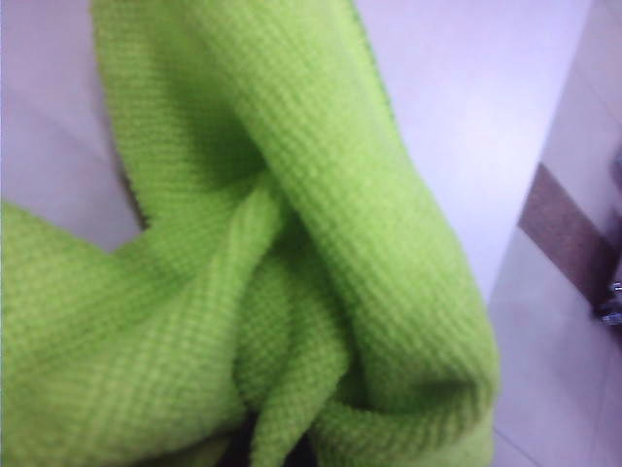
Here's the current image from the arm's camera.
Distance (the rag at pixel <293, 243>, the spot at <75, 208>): 50 millimetres
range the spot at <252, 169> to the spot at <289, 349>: 37 millimetres
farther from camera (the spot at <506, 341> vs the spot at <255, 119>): the spot at <506, 341>
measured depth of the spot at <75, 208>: 96 millimetres
